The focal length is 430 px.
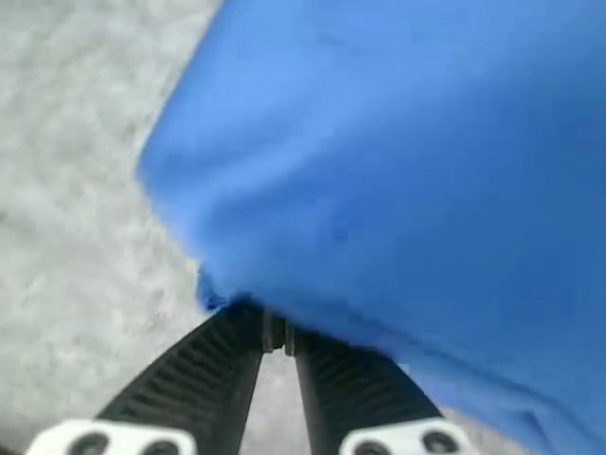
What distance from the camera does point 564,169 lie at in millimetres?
99

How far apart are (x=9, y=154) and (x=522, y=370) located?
156 millimetres

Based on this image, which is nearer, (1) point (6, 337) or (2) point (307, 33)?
(2) point (307, 33)

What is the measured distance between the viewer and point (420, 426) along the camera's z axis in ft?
0.25

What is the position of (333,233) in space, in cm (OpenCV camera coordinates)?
(0.5, 0.1, 11.1)

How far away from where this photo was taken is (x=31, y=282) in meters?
0.13

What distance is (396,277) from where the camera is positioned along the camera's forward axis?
118 mm

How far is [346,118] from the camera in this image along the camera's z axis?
9.5 centimetres

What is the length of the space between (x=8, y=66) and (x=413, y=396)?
0.12 m

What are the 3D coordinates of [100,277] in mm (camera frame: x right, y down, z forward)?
(-64, 15, 130)

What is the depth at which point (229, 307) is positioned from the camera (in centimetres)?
11.8

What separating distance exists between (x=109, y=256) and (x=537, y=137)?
0.384ft

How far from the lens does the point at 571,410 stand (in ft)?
0.46

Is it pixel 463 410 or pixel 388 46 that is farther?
pixel 463 410

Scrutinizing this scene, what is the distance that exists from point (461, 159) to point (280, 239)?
0.160ft

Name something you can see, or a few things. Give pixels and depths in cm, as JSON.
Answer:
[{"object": "blue shirt", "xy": [398, 171], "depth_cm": 10.1}]

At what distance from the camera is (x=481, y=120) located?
0.09 m

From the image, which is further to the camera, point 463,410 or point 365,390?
point 463,410
